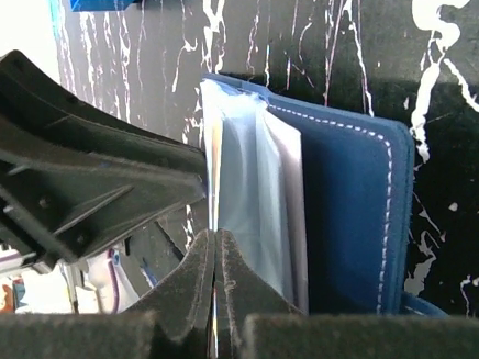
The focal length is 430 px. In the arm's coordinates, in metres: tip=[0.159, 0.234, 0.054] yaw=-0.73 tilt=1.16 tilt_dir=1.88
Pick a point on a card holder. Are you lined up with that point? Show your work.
Card holder: at (357, 156)
Going straight down, the gripper lands at: (263, 228)
Offset right in the image ≈ 0.033 m
Offset up in the image ≈ 0.036 m
Image right, in the arm's axes = (cos(yaw), sin(yaw)) = (cos(-0.73), sin(-0.73)) = (0.745, -0.667)
Image up, in the arm's axes = (-sin(yaw), cos(yaw)) = (0.667, 0.745)
Move = offset right · image right + offset up · image up = 0.033 · (0.745, -0.667) + 0.036 · (0.667, 0.745) = (0.049, 0.005) m
New position = tip + move = (0.159, 0.234) + (0.049, 0.005) = (0.208, 0.239) m
Length of the move = √(0.049² + 0.005²) = 0.049 m
Lined up (within 0.02 m)? 0.049 ≥ 0.02, so no
